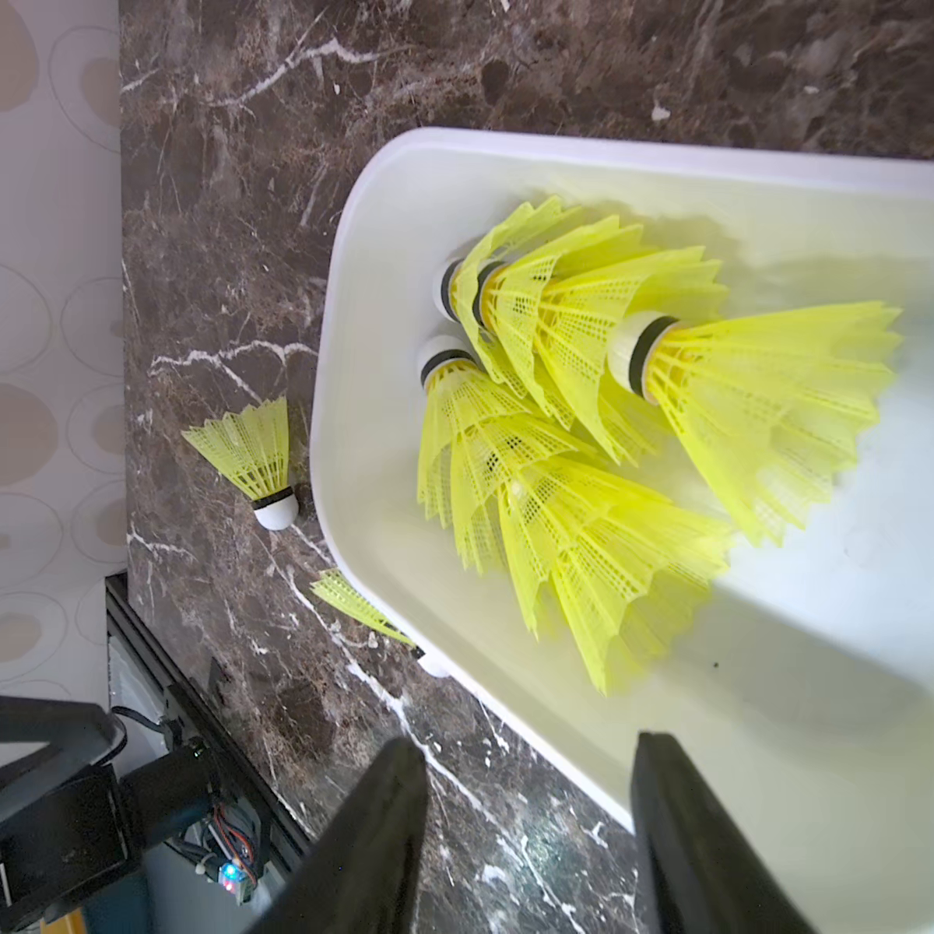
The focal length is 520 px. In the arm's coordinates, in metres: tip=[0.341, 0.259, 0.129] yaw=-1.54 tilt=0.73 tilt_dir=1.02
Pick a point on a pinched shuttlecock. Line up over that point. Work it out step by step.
Pinched shuttlecock: at (244, 442)
Spot straight below the gripper: (730, 591)
Gap right in the picture ≈ -0.287 m
Gap up in the picture ≈ 0.042 m
Picture right, in the arm's axes = (cos(yaw), sin(yaw)) = (cos(-1.54), sin(-1.54)) = (0.031, -1.000)
Picture up, in the arm's axes = (-sin(yaw), cos(yaw)) = (1.000, 0.031)
Move = gap right × picture right + gap up × picture up = -0.287 × (0.031, -1.000) + 0.042 × (1.000, 0.031) = (0.033, 0.288) m
New position = tip + move = (0.341, 0.259) + (0.033, 0.288) = (0.374, 0.547) m
Length of the move = √(0.033² + 0.288²) = 0.290 m
Lined up already (within 0.02 m)? 0.290 ≥ 0.02, so no
